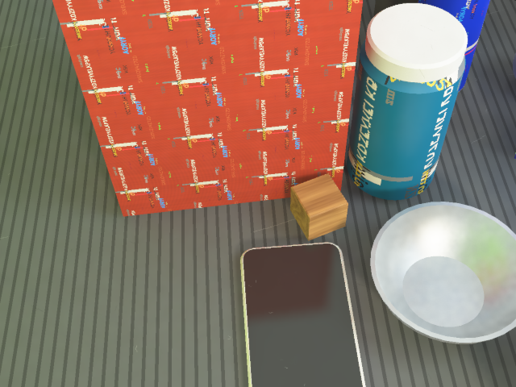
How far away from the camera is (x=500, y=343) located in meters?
0.444

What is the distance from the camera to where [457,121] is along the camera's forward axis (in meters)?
0.563

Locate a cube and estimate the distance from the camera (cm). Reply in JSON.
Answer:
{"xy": [318, 206], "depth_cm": 47.7}

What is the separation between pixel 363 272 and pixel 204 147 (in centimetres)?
14.3

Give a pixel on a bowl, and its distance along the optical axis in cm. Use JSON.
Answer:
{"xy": [447, 272], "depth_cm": 47.3}

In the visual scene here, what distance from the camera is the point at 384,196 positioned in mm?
507

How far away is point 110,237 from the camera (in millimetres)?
503

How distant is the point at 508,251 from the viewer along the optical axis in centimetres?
45.7

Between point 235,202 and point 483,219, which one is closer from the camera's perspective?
point 483,219

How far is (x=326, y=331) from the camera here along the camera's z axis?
444mm

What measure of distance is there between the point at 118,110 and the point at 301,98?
117 millimetres

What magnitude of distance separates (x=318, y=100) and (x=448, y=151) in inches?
6.22

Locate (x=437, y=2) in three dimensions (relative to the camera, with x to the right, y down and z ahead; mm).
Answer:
(134, -143, 505)

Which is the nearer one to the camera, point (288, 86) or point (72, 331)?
point (288, 86)

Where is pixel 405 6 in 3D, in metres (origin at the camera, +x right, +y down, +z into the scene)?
(0.096, -0.122, 0.440)

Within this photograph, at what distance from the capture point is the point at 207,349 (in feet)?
1.468

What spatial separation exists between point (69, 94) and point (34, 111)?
34 millimetres

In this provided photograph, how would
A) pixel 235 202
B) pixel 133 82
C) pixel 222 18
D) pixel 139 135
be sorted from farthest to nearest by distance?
pixel 235 202 > pixel 139 135 > pixel 133 82 > pixel 222 18

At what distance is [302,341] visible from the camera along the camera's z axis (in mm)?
440
